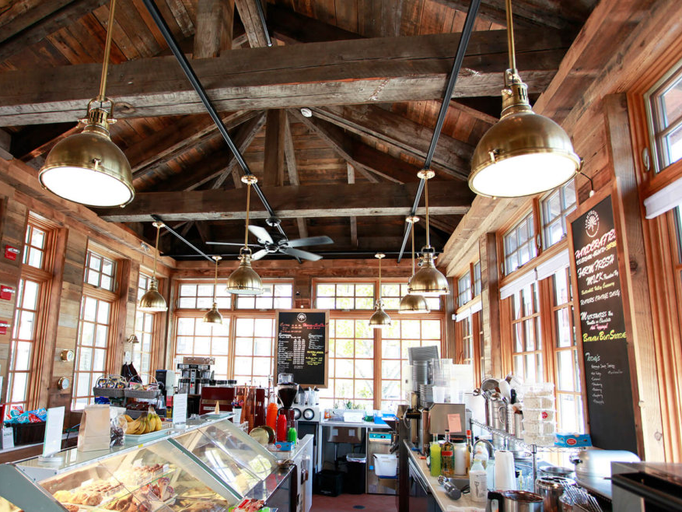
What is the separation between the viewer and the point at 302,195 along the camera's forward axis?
6.07 meters

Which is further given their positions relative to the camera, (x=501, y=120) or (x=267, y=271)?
(x=267, y=271)

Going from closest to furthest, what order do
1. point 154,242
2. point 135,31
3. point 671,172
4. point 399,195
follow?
point 671,172
point 135,31
point 399,195
point 154,242

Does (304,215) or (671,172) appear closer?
(671,172)

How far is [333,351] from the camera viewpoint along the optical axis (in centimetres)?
935

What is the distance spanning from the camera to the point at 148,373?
9.01 m

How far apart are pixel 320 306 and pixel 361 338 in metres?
0.99

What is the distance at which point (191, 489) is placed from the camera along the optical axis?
269 centimetres

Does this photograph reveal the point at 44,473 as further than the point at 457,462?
No

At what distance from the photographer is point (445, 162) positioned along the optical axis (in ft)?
18.1

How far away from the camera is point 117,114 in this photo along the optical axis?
383 centimetres

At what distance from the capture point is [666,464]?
66.8 inches

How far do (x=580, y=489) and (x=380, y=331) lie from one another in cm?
682

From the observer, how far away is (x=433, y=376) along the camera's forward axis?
205 inches

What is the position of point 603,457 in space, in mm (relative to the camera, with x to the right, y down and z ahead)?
(1272, 984, 2554)

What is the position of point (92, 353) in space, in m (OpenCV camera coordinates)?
(-3.76, 1.47, 7.15)

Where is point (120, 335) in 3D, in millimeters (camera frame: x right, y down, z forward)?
(-3575, 1294, 7738)

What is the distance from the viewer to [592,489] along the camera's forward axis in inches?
89.1

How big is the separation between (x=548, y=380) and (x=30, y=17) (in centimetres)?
514

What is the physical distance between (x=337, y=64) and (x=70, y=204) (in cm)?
410

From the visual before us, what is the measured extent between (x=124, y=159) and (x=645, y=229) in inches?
109

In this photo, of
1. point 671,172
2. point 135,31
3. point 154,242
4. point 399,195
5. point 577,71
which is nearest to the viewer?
point 671,172

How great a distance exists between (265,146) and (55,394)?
4114mm
